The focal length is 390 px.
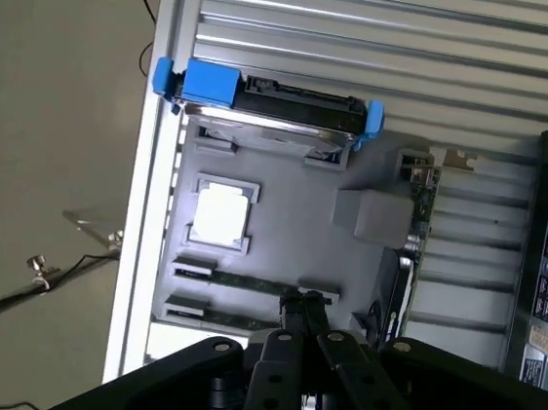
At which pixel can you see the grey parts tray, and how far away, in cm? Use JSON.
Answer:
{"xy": [292, 215], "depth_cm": 34.1}

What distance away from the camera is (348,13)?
1.127 ft

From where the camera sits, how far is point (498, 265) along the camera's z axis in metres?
0.35

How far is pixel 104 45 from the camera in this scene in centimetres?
114.7

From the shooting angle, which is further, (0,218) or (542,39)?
(0,218)

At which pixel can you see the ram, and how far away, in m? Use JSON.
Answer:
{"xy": [252, 283], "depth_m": 0.341}

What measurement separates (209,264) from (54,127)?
106.7cm

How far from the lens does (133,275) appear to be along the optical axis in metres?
0.35

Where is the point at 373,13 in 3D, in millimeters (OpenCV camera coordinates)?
(90, -174, 343)

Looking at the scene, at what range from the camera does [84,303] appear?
3.852 ft

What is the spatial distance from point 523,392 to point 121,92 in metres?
1.25

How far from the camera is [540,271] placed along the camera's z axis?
333 mm

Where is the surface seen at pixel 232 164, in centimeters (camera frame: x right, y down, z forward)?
(-3.7, -3.6, 34.0)

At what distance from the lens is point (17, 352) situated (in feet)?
3.87

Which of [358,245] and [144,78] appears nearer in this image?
[358,245]

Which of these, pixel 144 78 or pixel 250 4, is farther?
pixel 144 78

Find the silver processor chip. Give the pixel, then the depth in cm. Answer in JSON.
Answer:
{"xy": [220, 213], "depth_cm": 32.9}

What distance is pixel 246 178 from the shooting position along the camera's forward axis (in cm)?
34.0

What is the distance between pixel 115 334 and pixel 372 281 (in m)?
0.24

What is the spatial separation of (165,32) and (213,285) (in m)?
0.23
